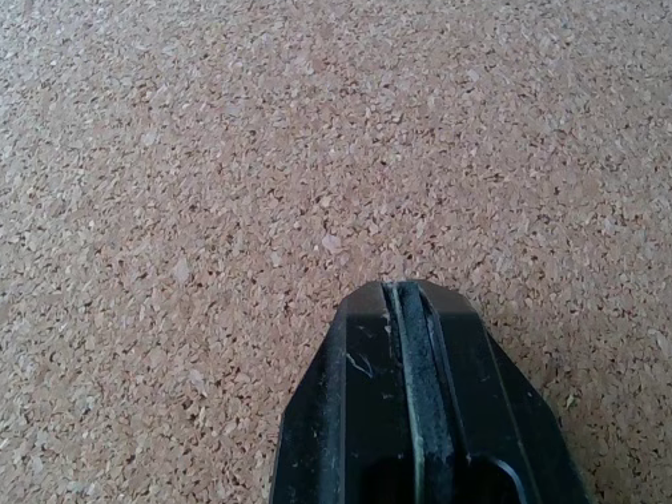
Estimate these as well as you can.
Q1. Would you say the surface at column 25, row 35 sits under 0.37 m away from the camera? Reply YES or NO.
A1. YES

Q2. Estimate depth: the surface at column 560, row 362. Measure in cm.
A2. 10.1 cm

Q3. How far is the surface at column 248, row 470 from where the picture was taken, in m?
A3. 0.098 m

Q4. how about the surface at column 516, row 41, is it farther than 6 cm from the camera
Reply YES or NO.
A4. YES

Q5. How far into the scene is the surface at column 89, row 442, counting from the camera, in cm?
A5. 10.3 cm

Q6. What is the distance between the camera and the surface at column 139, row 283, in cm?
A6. 11.7 cm

